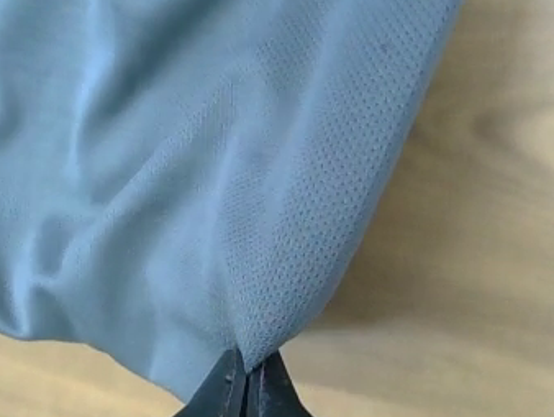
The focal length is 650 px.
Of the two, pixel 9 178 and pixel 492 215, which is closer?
pixel 492 215

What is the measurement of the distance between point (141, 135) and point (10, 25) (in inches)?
2.19

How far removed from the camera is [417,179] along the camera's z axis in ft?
0.580

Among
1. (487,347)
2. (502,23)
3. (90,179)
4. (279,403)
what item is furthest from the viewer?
(90,179)

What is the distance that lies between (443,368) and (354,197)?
0.069 m

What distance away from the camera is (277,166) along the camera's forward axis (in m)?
0.159

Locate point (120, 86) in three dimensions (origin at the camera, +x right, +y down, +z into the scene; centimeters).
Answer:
(-4.6, -3.5, 19.3)

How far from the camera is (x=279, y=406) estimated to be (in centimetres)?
10.2

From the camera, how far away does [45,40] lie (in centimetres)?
20.5

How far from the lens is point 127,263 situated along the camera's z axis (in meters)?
0.193

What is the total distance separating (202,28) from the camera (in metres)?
0.183

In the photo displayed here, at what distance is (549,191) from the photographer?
16.4 centimetres

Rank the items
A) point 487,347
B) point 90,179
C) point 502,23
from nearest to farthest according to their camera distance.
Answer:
point 502,23, point 487,347, point 90,179

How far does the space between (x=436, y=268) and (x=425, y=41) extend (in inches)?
2.50

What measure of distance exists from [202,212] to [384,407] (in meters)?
0.084

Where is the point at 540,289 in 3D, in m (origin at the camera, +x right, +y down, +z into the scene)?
(0.070, 0.022, 0.171)

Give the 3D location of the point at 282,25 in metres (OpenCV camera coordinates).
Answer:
(0.001, -0.045, 0.167)

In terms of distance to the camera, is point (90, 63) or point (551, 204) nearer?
point (551, 204)

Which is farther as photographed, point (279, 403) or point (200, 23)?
point (200, 23)

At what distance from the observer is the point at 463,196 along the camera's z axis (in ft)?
0.567

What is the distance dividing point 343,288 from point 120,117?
84 millimetres

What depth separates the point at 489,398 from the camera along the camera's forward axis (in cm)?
18.4

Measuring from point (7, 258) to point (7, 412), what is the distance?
3.85 inches
